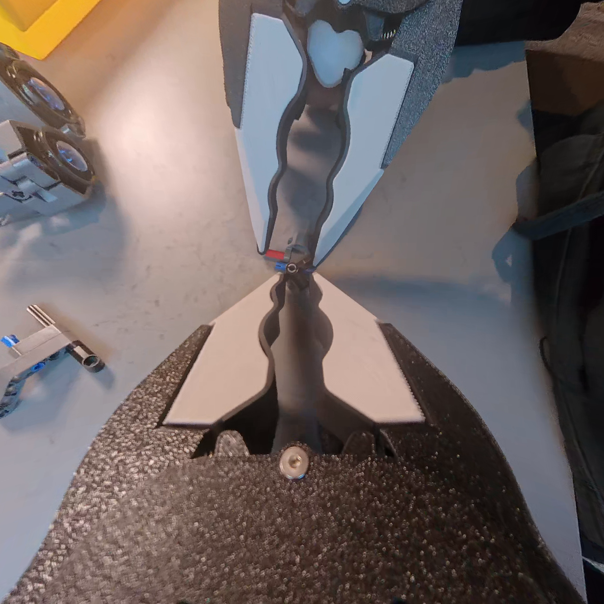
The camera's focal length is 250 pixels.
Operator: Which lies at the greater depth: the spot at pixel [89, 439] or the spot at pixel [205, 71]?
Robot: the spot at pixel [205, 71]
Operator: Which lies at the greater depth: the spot at pixel [431, 215] or the spot at pixel [471, 373]?
Robot: the spot at pixel [431, 215]
Operator: Which lies at the greater depth: the spot at pixel [521, 74] or the spot at pixel [267, 12]?
Robot: the spot at pixel [521, 74]
Operator: what depth is the spot at pixel [545, 146] at
Robot: 20.0 centimetres
Operator: How far from the spot at pixel [521, 74] is the spot at pixel [89, 439]?
Robot: 41.1 centimetres
